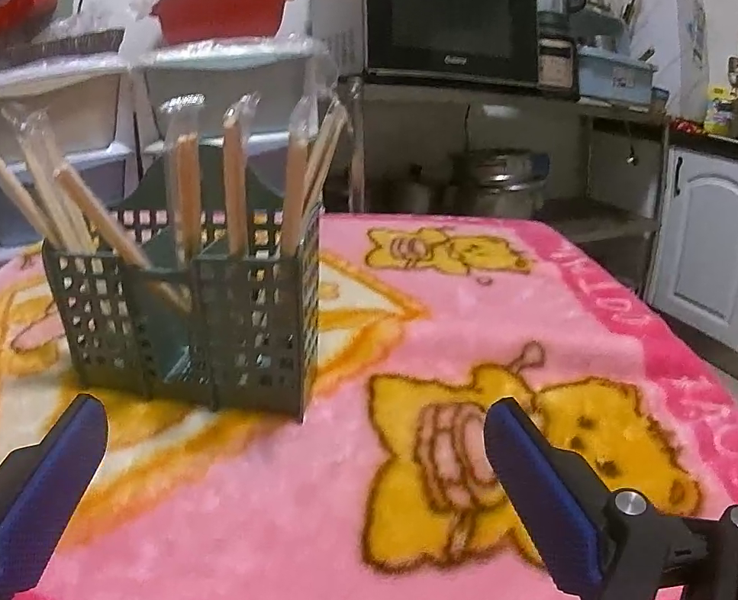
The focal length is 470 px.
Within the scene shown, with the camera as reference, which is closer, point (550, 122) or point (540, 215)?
point (540, 215)

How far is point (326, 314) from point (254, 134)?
533 mm

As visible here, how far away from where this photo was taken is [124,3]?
855 mm

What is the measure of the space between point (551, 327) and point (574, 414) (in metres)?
0.131

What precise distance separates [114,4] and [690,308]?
6.462 ft

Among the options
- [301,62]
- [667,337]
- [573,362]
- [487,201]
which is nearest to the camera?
[573,362]

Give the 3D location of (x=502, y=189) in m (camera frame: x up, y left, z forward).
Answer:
(0.256, -0.324, 1.067)

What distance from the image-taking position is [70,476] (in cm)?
8.0

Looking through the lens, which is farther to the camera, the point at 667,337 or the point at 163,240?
the point at 667,337

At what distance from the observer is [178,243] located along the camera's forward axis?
0.243m

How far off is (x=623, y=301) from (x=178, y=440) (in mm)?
449

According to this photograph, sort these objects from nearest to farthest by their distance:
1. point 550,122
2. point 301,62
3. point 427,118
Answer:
point 301,62
point 427,118
point 550,122

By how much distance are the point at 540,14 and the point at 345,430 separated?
118.7 cm

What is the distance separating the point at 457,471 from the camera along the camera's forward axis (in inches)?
9.79

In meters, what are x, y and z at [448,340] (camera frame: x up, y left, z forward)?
(-0.032, -0.064, 0.374)

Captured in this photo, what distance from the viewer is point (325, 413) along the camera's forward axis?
0.295 m

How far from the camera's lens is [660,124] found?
49.49 inches

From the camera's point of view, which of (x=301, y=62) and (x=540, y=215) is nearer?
(x=301, y=62)

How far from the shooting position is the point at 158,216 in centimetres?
31.4

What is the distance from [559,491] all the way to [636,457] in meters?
0.224

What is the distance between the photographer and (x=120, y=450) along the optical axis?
0.798 ft

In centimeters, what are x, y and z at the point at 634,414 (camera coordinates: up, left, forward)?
(-8.1, -19.0, 28.6)

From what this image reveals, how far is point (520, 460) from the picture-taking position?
0.095 meters
